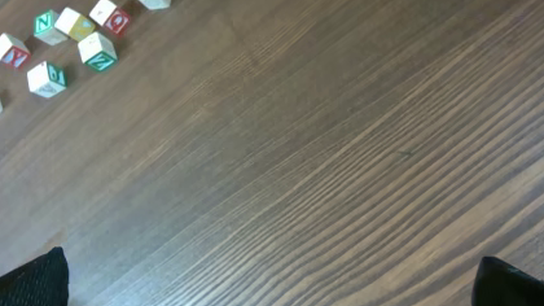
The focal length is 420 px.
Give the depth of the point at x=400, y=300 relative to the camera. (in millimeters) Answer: The camera is separated from the point at x=400, y=300 by 348mm.
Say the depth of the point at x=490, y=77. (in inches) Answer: Seen from the camera, the point at x=490, y=77 lies at a depth of 14.3in.
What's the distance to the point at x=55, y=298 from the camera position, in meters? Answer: The distance from the camera to the point at x=55, y=298 is 0.092m.
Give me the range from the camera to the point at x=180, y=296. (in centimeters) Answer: The point at x=180, y=296 appears at a camera distance of 41.3cm.
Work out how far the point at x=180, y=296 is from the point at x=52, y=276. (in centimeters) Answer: distance from the point at x=180, y=296 to the point at x=52, y=276 is roughly 34.3cm
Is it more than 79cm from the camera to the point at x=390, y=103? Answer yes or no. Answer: no
